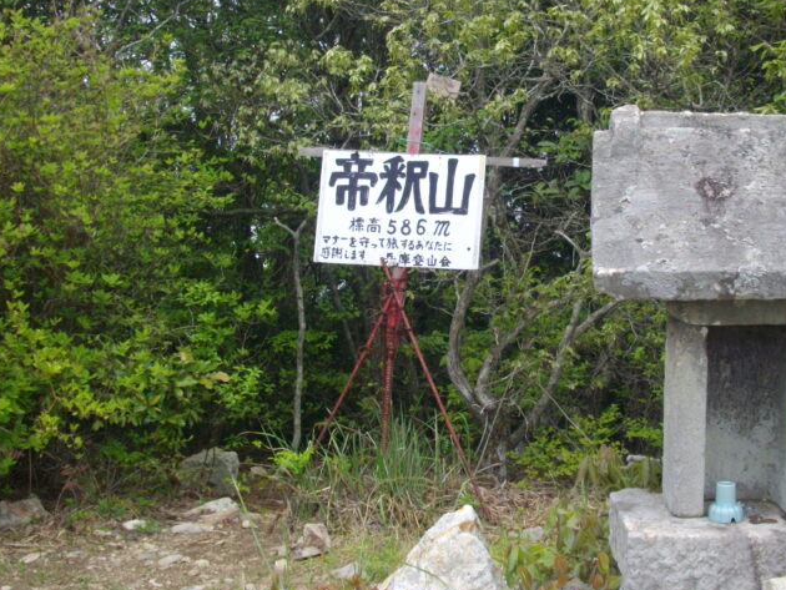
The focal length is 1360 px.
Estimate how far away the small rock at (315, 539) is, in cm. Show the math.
Edge pixels: (294, 544), (332, 544)
Real span ≈ 12.2 cm
Span in the image = 332 - 294 = 38 px
Distance from the camera = focal length * real span / span in the image = 1360 * 12.2 / 38 = 436.6 cm
